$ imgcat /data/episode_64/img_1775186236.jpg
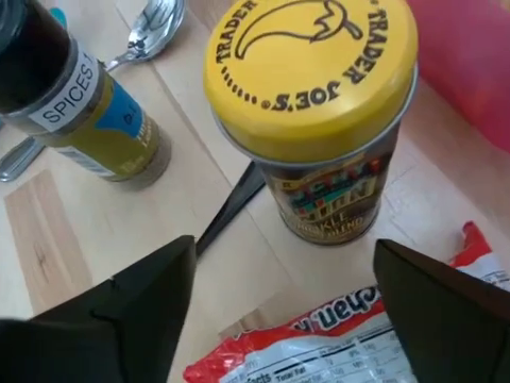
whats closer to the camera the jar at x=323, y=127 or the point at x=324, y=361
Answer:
jar at x=323, y=127
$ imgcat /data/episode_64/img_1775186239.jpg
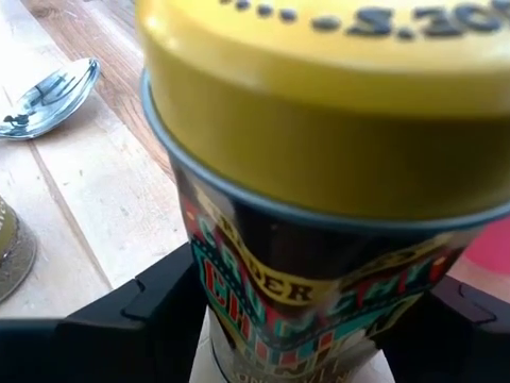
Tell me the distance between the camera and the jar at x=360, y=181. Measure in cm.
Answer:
4
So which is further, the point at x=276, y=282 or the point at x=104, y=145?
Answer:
point at x=104, y=145
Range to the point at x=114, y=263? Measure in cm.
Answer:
13
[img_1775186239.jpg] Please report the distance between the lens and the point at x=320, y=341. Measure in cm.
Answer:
6
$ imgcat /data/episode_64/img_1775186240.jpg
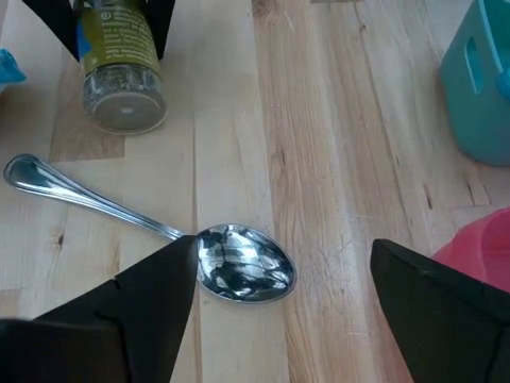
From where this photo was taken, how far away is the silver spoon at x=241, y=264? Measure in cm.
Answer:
17
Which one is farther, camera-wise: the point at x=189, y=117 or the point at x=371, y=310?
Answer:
point at x=189, y=117
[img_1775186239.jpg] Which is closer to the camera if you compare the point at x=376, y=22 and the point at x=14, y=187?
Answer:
point at x=376, y=22
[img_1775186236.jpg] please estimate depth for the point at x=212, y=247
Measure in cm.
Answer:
18
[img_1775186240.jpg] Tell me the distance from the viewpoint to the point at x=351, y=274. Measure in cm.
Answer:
19
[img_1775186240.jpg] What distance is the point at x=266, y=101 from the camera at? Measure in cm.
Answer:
22
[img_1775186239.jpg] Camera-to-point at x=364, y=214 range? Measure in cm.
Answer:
4
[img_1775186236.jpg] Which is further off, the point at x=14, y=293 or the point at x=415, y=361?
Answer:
point at x=14, y=293
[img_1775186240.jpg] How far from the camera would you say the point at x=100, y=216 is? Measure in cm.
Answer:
20
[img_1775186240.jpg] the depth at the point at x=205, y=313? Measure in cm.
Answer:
18
